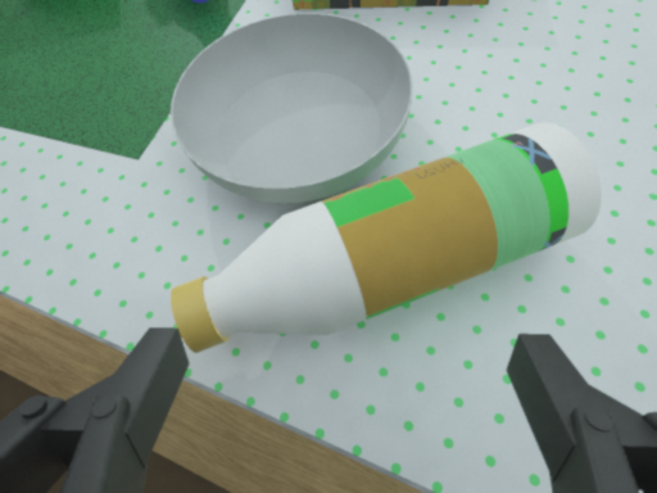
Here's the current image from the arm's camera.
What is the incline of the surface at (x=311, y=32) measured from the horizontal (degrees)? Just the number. 76
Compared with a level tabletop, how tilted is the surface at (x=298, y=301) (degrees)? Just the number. 49
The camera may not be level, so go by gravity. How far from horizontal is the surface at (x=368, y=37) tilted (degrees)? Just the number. 84
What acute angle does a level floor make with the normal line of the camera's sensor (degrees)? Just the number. 63
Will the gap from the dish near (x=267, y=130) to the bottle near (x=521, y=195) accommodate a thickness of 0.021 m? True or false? false
